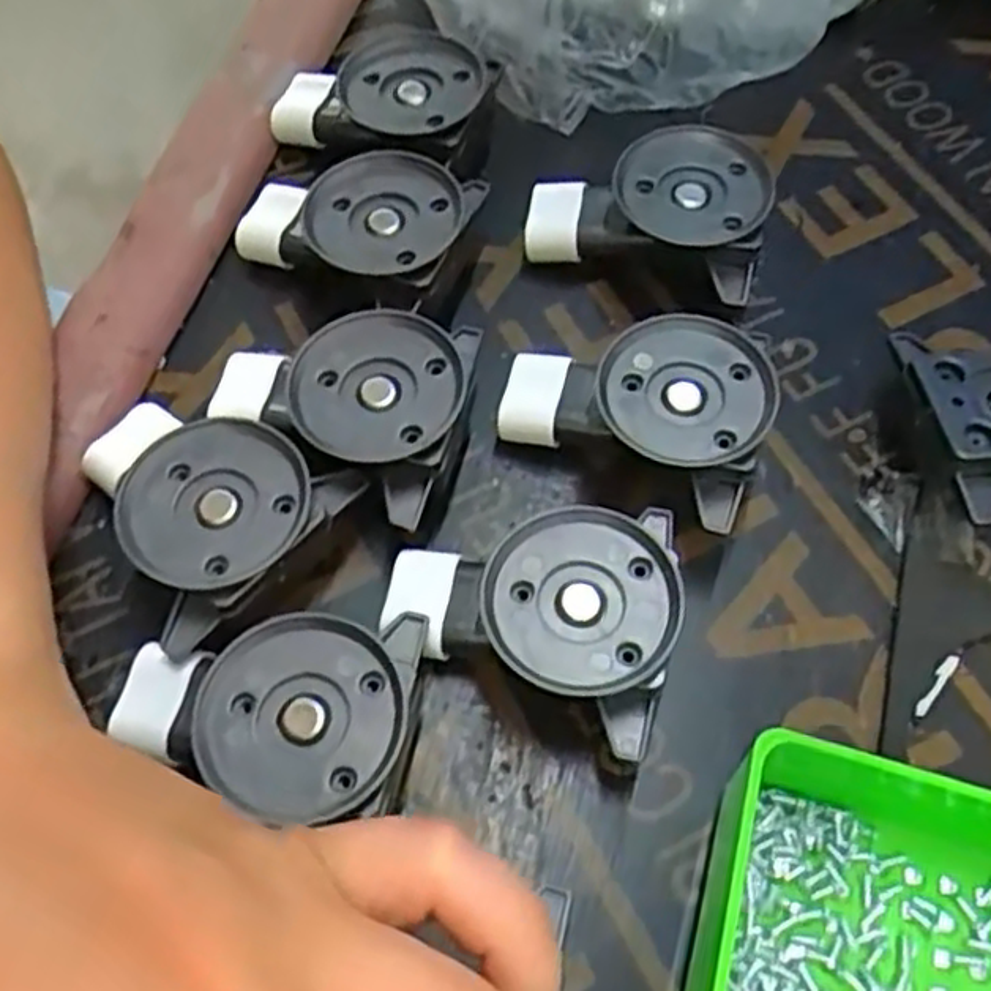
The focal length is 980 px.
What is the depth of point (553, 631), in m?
0.208
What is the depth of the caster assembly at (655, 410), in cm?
24.8
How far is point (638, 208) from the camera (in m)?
0.261
